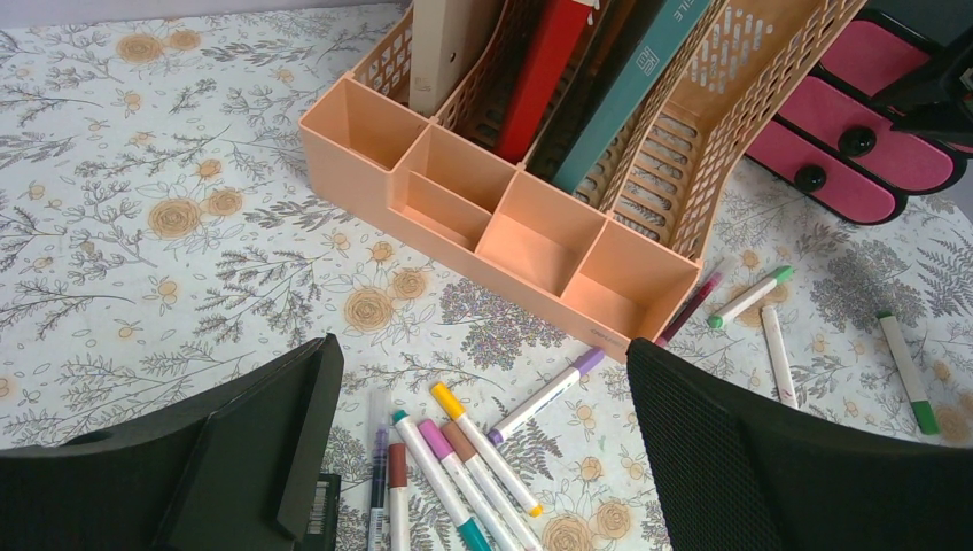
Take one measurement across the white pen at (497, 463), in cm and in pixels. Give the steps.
True size ≈ 12.2 cm
Endpoints: (435, 386), (539, 515)
Apparent size = √((539 - 435)² + (515 - 386)²) = 166 px
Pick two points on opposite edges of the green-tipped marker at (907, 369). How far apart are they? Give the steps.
True size ≈ 12.2 cm
Endpoints: (885, 311), (932, 434)
Apparent size = √((932 - 885)² + (434 - 311)²) = 132 px
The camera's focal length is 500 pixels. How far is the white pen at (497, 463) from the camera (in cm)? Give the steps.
Distance = focal length · true size / apparent size = 500 · 12.2 / 166 = 36.7 cm
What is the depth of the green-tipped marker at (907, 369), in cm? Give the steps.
Distance = focal length · true size / apparent size = 500 · 12.2 / 132 = 46.2 cm
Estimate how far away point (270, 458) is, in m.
0.101
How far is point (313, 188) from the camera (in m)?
0.439
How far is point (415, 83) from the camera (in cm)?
38.7
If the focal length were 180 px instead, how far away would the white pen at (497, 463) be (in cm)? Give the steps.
Distance = focal length · true size / apparent size = 180 · 12.2 / 166 = 13.2 cm
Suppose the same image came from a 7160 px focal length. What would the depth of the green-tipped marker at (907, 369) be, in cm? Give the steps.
Distance = focal length · true size / apparent size = 7160 · 12.2 / 132 = 661.8 cm
